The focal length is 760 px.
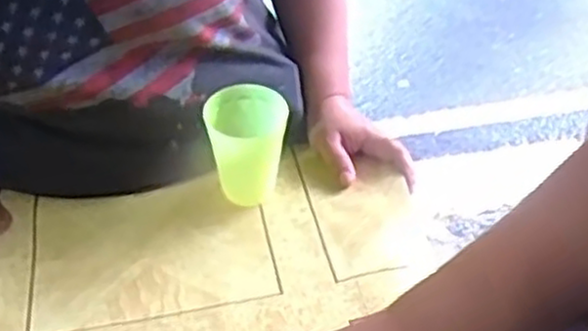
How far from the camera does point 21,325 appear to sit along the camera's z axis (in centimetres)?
62.6

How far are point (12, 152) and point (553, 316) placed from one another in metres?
0.52

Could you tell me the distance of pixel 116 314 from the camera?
0.63 metres

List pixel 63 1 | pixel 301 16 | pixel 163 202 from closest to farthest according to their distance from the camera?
pixel 63 1, pixel 163 202, pixel 301 16

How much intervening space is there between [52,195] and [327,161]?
0.891 feet

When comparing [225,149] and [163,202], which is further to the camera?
[163,202]

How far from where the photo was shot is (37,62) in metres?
0.63

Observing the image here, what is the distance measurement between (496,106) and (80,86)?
2.26 m

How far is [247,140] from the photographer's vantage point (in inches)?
25.31

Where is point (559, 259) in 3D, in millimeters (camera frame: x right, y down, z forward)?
(127, 45, 362)

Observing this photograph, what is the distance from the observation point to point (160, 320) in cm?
62.1

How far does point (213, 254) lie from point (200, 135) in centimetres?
12.4

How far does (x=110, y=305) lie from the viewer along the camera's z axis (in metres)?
0.64

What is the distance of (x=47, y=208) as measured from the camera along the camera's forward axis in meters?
0.73

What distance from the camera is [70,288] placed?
2.159 feet

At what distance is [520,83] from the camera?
2820mm

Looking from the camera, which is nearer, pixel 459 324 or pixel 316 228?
pixel 459 324

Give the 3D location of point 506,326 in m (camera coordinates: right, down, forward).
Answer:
(0.100, 0.076, 0.354)

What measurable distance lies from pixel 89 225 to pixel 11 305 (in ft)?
0.36

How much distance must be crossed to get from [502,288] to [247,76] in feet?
1.40

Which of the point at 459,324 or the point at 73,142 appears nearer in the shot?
the point at 459,324

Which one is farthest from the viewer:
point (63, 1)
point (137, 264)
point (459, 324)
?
point (137, 264)

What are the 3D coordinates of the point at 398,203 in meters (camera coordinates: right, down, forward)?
(0.097, 0.036, 0.709)
